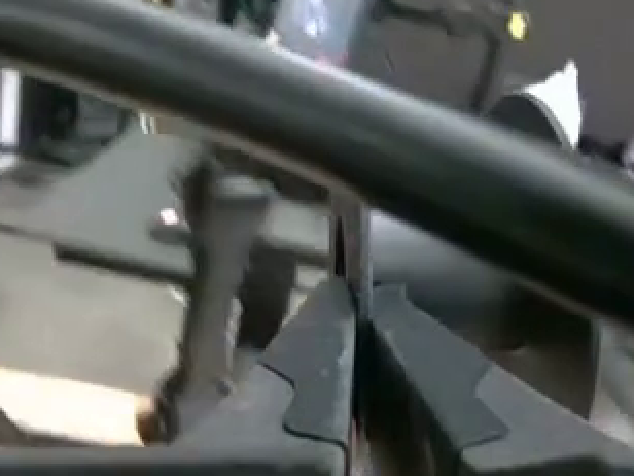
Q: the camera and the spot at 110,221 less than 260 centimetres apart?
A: yes
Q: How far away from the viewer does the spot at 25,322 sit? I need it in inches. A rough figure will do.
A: 89 inches
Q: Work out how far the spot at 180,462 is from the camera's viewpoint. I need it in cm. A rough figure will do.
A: 4 centimetres
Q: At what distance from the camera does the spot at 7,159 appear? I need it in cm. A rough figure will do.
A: 306 centimetres
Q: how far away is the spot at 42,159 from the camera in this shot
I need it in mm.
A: 3220 millimetres
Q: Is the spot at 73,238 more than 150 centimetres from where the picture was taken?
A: no
